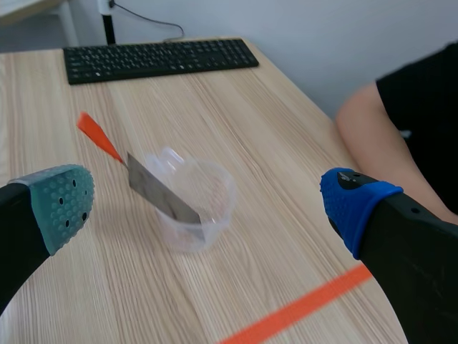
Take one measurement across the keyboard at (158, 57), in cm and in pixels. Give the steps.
Physical size ~ 41.2 cm
Endpoints: (65, 66), (249, 49)
Apparent size = sqrt((249 - 65)**2 + (66 - 49)**2) = 185 px
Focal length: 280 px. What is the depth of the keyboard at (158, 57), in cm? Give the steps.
Depth = focal length * physical size / apparent size = 280 * 41.2 / 185 = 62.4 cm
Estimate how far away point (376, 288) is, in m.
0.351
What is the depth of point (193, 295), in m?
0.314
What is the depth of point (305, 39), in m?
0.730
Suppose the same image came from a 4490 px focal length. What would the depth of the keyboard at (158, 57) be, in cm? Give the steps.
Depth = focal length * physical size / apparent size = 4490 * 41.2 / 185 = 999.9 cm
